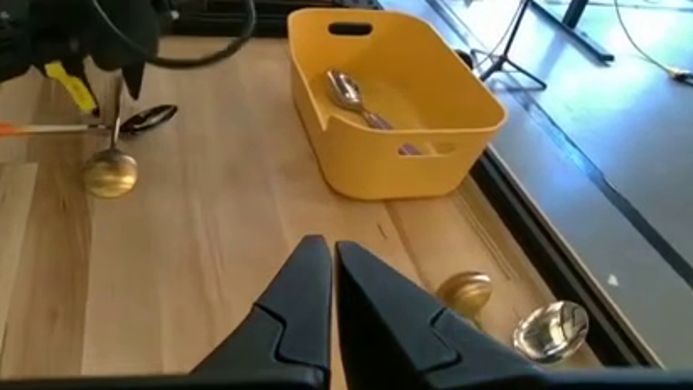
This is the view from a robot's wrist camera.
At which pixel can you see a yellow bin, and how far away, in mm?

(392, 98), 564 mm

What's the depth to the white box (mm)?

I can't tell, because I don't see any white box.

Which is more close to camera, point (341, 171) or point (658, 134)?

point (341, 171)

